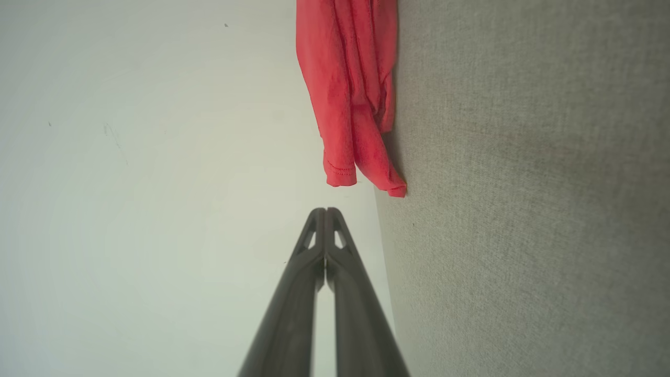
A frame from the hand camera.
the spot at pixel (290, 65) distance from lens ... 0.46 meters
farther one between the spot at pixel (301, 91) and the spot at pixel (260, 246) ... the spot at pixel (260, 246)
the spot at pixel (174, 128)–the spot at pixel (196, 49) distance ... 0.15 meters
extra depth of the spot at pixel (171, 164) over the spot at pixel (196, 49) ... 0.09 meters
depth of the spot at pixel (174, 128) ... 0.49 meters
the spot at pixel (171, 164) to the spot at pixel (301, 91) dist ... 0.30 meters
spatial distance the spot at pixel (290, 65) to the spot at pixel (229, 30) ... 0.11 meters
